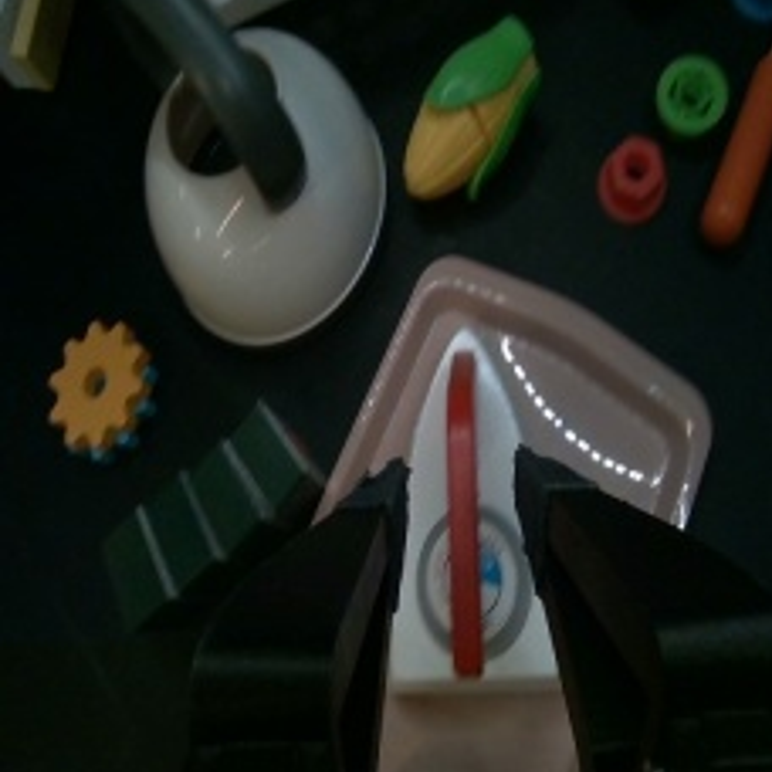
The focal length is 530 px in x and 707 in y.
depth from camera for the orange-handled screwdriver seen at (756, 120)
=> 25.7 cm
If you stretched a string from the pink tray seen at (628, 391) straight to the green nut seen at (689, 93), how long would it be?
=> 12.4 cm
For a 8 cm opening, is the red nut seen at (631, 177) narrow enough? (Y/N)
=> Y
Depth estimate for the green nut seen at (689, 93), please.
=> 26.9 cm
